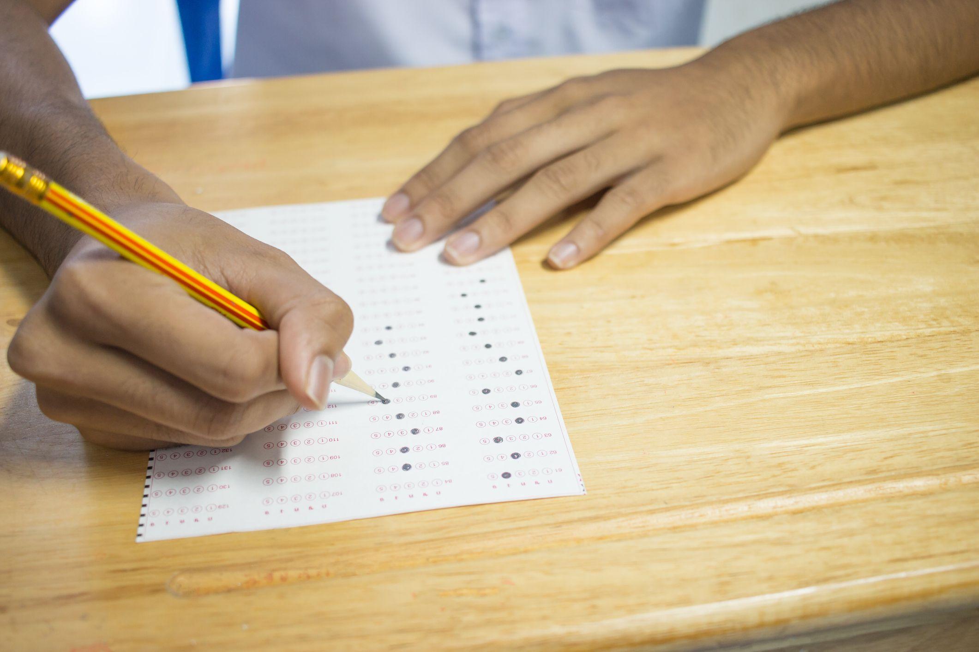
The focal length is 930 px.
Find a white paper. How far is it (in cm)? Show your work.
Pixel: (426, 418)
Opposite edges: (136, 536), (528, 321)
Span in the image = sqrt((528 - 136)**2 + (536 - 321)**2) = 447 px
Real span ~ 17.0 cm
Depth = focal length * real span / span in the image = 930 * 17.0 / 447 = 35.4 cm
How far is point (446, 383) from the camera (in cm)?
37.1
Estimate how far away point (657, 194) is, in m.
0.46
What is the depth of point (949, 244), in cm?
43.9
